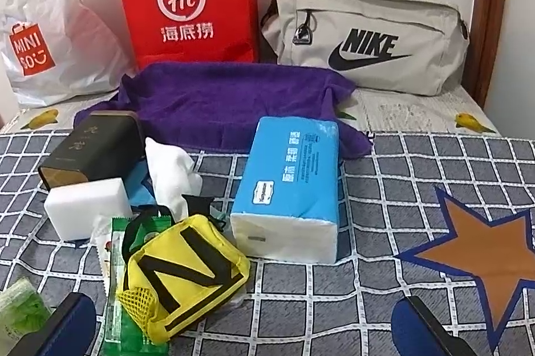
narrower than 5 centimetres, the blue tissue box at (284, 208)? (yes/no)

no

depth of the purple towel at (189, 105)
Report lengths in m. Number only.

0.534

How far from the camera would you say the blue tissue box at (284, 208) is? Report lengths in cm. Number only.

28.0

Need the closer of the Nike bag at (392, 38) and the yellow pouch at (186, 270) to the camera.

yellow pouch

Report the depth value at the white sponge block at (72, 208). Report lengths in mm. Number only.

312

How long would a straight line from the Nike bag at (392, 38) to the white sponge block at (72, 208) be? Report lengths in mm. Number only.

528

